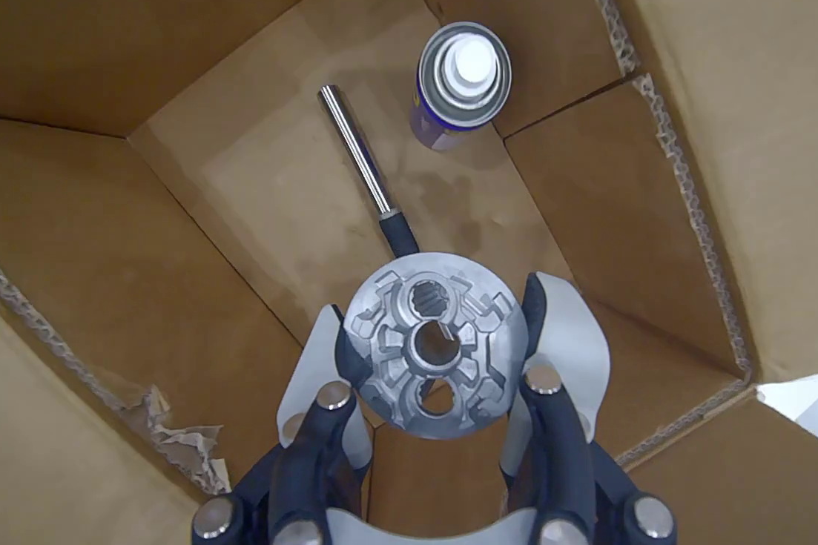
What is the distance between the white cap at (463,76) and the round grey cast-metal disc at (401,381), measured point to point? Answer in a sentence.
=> That's roughly 12.6 cm.
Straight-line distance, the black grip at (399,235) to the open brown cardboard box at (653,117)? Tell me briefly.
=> ~17.6 cm
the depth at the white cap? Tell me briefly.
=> 14.8 cm.
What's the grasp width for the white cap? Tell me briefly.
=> Something like 2.3 cm.
